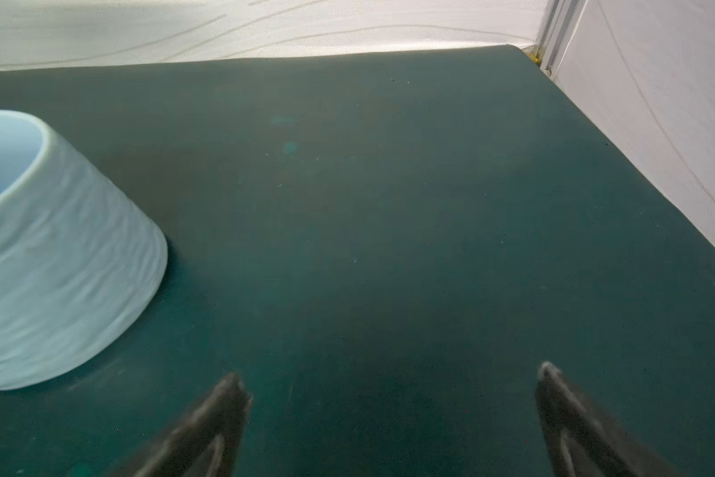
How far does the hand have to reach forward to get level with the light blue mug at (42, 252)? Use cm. around 4.4 cm
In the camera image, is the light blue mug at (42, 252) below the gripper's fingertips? no
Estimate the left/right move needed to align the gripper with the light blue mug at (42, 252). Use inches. left: 5.8 in
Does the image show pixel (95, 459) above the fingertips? no
